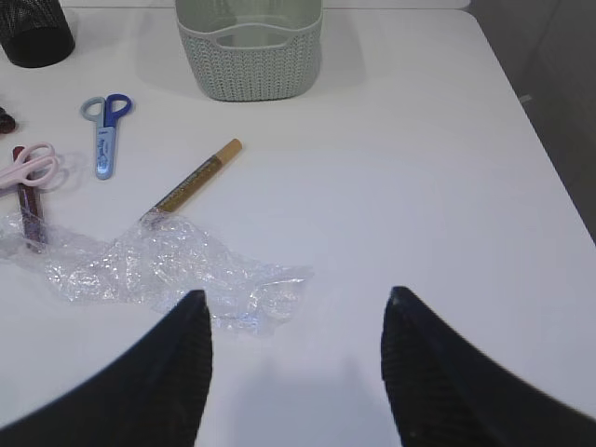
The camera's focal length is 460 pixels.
depth to point (537, 155): 0.479 meters
point (434, 108) camera range: 0.521 meters
point (228, 241) → point (362, 119) length: 0.211 meters
further back: point (362, 119) or point (228, 241): Point (362, 119)
lens-to-point (271, 168) distance: 0.461 meters
estimated 3D distance, point (445, 174) to point (417, 200): 0.047 meters
